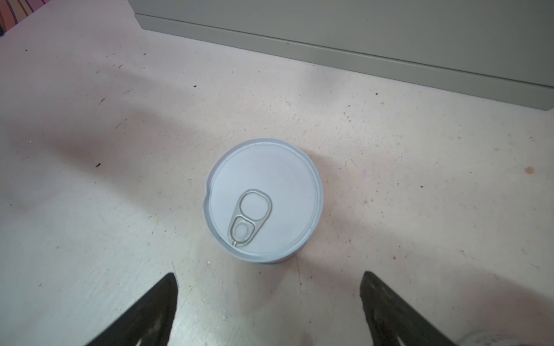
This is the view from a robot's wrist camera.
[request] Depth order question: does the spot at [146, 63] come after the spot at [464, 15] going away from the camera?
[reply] yes
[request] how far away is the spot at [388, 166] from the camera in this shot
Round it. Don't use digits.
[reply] eighteen centimetres
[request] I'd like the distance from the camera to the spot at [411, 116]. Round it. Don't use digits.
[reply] twenty centimetres
